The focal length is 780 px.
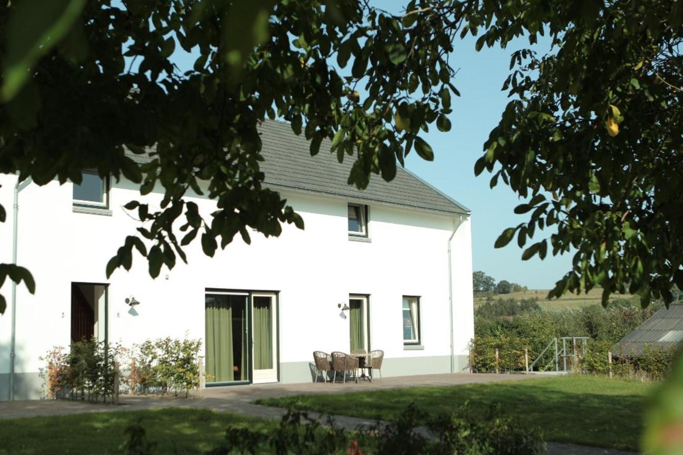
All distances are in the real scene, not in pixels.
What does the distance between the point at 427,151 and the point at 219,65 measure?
1255 mm

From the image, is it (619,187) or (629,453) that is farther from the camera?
(629,453)

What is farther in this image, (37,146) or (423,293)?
(423,293)

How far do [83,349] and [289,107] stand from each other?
11249 millimetres

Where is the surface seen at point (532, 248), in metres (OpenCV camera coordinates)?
(1.30, 0.14, 5.35)

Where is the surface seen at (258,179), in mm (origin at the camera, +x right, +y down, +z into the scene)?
(-578, -333, 5414)

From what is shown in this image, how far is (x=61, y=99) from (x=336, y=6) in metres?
3.15

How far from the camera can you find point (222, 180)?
541cm

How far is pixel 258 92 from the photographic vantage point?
498cm

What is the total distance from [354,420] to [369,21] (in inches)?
314

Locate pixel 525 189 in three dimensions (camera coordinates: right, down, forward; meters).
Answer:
(1.36, -0.28, 5.77)

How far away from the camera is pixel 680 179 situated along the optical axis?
578 centimetres

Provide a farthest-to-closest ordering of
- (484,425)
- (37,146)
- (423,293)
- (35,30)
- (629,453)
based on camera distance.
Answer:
(423,293), (629,453), (484,425), (37,146), (35,30)

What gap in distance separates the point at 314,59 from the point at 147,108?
146 cm

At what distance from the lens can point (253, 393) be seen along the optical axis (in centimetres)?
1693

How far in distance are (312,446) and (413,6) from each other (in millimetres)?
3370

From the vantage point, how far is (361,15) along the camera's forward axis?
17.1ft

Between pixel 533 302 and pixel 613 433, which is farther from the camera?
pixel 533 302

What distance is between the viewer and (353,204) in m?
22.7

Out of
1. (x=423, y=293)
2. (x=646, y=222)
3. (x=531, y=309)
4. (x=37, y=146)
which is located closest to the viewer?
(x=37, y=146)

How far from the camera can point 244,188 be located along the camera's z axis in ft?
15.4

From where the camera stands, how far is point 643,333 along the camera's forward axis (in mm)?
26893

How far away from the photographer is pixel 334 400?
14.5 meters
